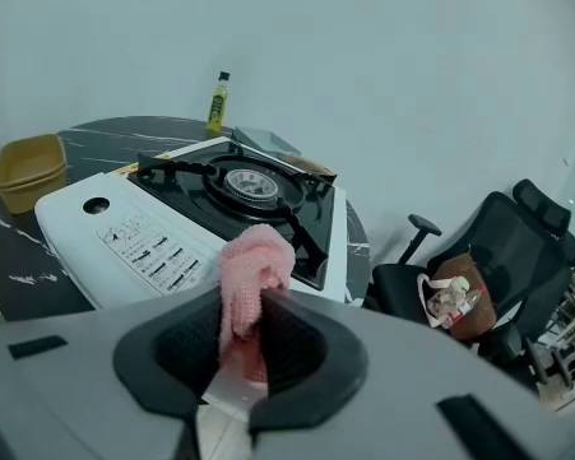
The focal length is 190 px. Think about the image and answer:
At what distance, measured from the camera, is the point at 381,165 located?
0.87m

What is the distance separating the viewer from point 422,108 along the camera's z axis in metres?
0.69

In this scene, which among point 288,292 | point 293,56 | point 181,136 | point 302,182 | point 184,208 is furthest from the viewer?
point 293,56

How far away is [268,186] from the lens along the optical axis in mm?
251

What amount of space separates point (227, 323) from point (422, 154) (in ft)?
3.46

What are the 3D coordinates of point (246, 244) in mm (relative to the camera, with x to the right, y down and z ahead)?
(-22, 8, 107)

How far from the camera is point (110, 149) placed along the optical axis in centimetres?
28.6

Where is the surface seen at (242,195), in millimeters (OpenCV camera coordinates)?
(-51, -39, 215)

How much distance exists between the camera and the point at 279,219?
201 millimetres

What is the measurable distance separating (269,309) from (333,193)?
0.812 feet

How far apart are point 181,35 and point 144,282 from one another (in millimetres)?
1215

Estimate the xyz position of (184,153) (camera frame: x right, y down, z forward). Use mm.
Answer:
(-141, -103, 226)

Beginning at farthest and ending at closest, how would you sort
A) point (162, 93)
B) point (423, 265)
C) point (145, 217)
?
point (423, 265), point (162, 93), point (145, 217)

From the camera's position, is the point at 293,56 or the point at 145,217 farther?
the point at 293,56

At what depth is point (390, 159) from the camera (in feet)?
2.78

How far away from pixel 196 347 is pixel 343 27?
1046 millimetres

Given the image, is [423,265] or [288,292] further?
[423,265]

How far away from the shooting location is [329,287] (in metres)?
0.16

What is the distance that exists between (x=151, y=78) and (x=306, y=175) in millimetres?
976

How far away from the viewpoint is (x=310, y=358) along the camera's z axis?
73mm

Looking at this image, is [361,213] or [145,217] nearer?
[145,217]

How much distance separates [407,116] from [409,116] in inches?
0.49

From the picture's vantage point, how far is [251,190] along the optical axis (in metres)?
0.24
